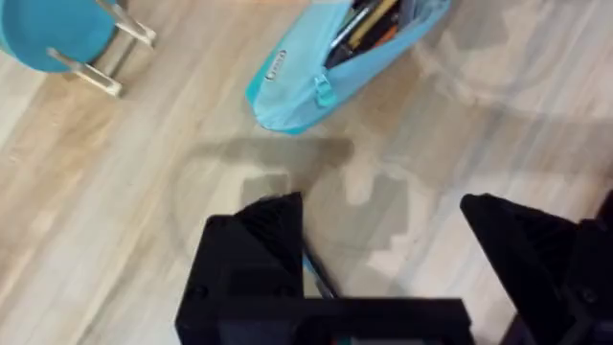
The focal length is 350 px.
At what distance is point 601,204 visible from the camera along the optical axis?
0.421m

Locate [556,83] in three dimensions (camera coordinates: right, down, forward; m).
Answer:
(0.305, -0.111, 0.420)

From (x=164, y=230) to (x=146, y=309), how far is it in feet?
0.293

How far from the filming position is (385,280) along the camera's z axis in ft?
1.327

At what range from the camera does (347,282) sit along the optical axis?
402 mm

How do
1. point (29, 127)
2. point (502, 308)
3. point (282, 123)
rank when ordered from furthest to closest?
point (502, 308)
point (29, 127)
point (282, 123)

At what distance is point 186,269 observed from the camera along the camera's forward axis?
39.2 centimetres

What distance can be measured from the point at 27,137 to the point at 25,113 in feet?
0.087

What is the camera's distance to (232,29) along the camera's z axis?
0.400 meters

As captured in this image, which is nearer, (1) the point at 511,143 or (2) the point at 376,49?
(2) the point at 376,49

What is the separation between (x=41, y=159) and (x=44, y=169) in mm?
11

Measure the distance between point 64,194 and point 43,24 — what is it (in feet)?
0.574

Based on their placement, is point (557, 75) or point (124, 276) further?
point (557, 75)

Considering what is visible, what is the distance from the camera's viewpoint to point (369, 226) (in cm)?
40.4

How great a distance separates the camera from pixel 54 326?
38.3 centimetres

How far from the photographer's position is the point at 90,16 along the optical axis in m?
0.350

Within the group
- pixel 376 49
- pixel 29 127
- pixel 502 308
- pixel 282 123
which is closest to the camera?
pixel 376 49

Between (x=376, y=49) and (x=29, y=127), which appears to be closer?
(x=376, y=49)

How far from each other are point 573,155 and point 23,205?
0.637 meters

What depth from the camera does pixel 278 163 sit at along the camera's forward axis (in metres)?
0.400

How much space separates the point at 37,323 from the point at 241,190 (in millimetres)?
265

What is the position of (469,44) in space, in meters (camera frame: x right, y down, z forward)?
(0.197, -0.156, 0.415)

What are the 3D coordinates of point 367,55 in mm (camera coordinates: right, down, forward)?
(58, -110, 318)
